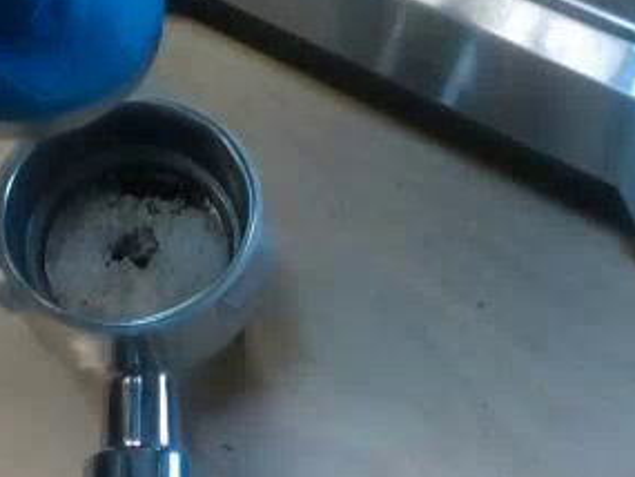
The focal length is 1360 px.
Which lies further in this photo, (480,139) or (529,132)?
(480,139)

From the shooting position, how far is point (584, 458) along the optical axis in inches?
12.98

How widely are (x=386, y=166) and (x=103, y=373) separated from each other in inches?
4.58

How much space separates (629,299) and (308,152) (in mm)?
95

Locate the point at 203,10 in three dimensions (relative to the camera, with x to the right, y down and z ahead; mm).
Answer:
(-34, -69, 412)

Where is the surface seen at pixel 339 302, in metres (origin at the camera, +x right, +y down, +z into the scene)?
(0.006, 0.017, 0.355)

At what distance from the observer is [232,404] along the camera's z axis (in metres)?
0.34

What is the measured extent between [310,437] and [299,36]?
11.2 centimetres

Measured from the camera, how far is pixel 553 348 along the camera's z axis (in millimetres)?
347

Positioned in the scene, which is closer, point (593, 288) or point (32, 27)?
point (32, 27)

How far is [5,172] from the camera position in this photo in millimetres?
294

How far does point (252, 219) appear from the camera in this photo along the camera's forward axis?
0.953 ft

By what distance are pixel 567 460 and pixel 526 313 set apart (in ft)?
0.14

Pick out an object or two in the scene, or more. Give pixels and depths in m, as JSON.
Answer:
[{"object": "chrome-necked dark handle", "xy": [128, 235], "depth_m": 0.312}]

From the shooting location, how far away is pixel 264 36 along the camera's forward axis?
39.3 cm

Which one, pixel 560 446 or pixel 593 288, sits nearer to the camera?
pixel 560 446

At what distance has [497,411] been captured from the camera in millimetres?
337

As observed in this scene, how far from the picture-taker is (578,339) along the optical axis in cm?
34.9
